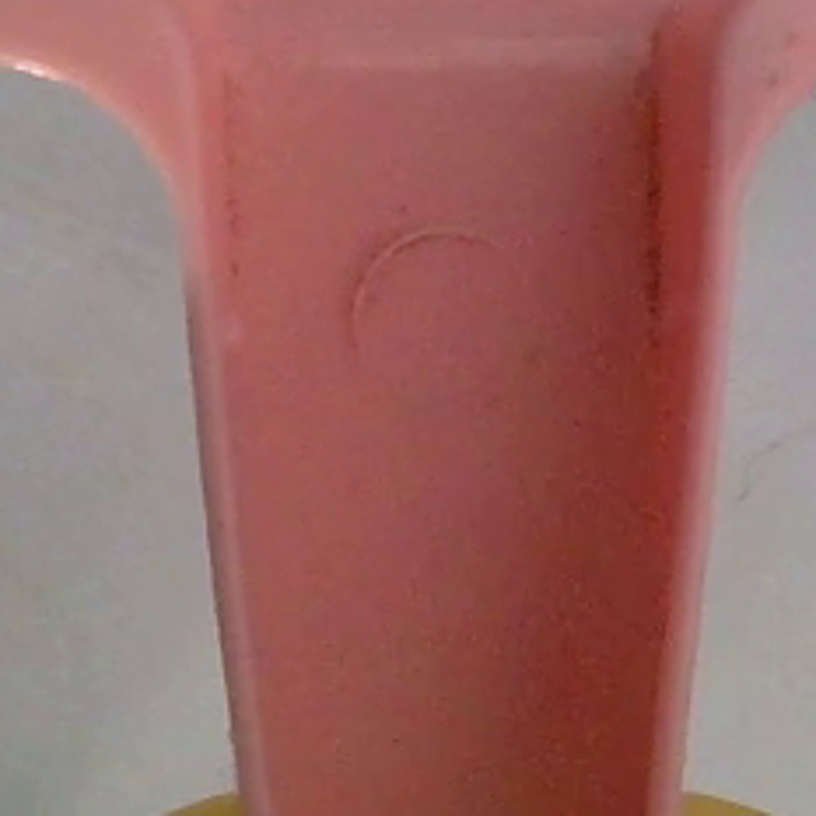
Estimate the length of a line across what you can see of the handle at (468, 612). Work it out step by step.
Real span ≈ 2.4 cm
Opposite edges: (222, 612), (691, 612)
Apparent span = 691 - 222 = 469 px
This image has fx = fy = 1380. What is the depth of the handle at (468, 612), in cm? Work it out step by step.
Distance = focal length * real span / apparent span = 1380 * 2.4 / 469 = 7.1 cm
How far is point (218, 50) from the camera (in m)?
0.063
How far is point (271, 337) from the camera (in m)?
0.067
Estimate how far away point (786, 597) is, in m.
0.438
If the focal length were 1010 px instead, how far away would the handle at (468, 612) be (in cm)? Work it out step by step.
Distance = focal length * real span / apparent span = 1010 * 2.4 / 469 = 5.2 cm
